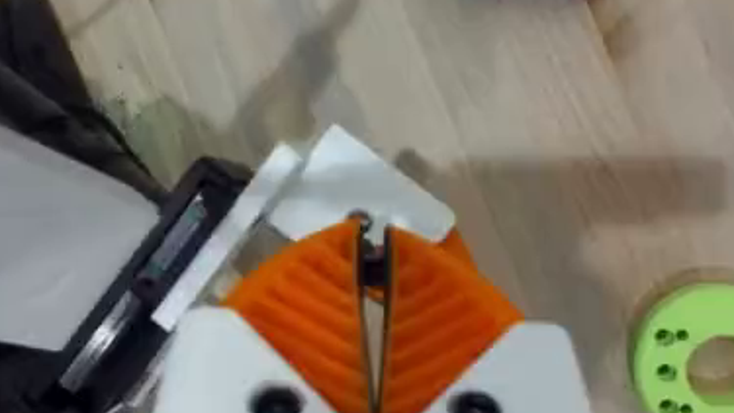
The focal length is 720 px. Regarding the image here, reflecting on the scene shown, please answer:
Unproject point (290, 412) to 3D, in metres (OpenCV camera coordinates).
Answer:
(-0.013, 0.034, 0.118)

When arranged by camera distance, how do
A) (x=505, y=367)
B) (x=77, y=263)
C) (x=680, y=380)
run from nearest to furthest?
(x=505, y=367)
(x=77, y=263)
(x=680, y=380)

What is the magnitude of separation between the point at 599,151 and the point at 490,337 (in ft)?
0.960

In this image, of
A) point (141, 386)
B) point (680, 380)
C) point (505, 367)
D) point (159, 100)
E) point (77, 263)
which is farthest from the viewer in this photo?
point (159, 100)

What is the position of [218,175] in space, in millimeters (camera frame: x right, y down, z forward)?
(-48, -10, 229)

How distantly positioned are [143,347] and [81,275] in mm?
45

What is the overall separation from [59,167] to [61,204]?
0.034 ft

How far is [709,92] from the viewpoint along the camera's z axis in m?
0.394

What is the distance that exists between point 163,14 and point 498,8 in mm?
199

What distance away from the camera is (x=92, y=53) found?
44.2 cm

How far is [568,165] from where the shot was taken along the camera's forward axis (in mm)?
406

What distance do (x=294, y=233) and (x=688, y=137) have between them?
0.850ft

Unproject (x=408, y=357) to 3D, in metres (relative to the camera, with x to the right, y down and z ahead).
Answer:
(0.008, 0.028, 0.132)

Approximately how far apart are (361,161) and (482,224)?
0.191 metres

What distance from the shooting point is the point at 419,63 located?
41.5cm

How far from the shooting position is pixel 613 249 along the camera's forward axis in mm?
404

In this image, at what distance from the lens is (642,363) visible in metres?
0.386

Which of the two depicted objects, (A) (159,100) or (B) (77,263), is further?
(A) (159,100)

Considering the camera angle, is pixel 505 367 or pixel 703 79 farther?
pixel 703 79

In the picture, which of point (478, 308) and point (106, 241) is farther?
point (106, 241)

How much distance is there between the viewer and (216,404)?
11.4cm

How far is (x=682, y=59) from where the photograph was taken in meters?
0.395

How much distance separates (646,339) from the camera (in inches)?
15.16
